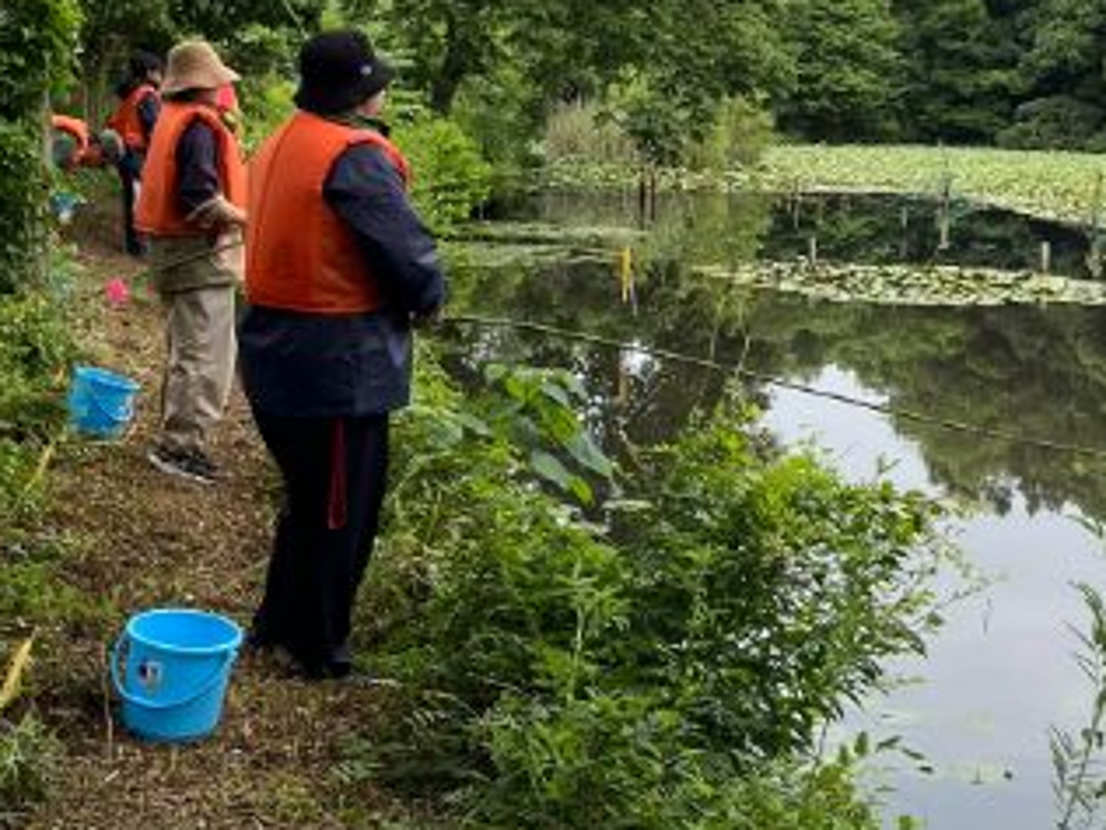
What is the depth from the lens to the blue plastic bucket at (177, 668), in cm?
390.8
